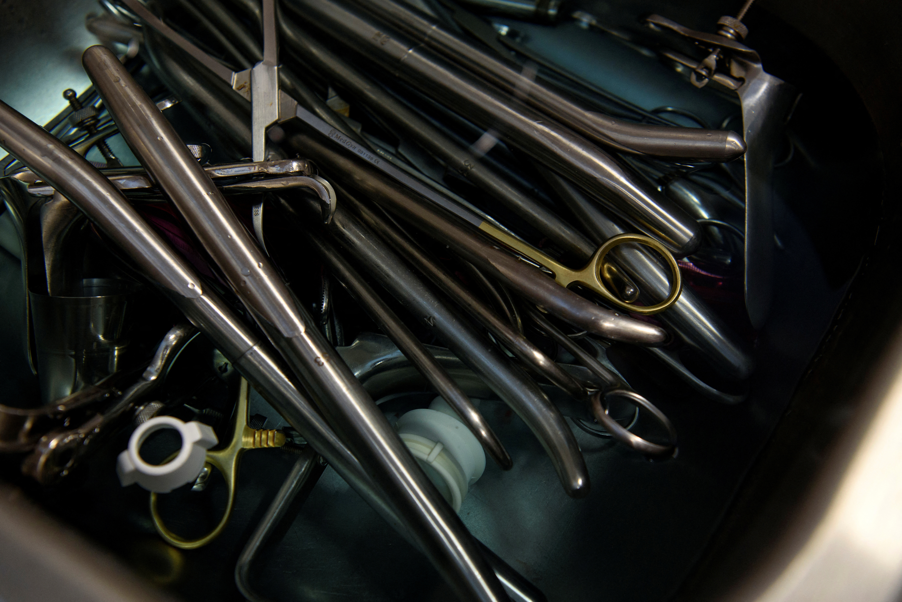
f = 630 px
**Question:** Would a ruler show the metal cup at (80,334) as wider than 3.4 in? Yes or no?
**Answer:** no

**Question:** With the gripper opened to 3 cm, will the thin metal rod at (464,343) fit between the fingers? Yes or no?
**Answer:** yes

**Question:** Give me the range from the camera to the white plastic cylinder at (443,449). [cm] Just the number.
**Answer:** 24.8

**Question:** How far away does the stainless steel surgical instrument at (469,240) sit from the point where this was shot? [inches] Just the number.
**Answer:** 9.4

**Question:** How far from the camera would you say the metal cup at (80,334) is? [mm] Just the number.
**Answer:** 237

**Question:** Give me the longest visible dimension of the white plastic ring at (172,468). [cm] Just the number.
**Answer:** 3.3

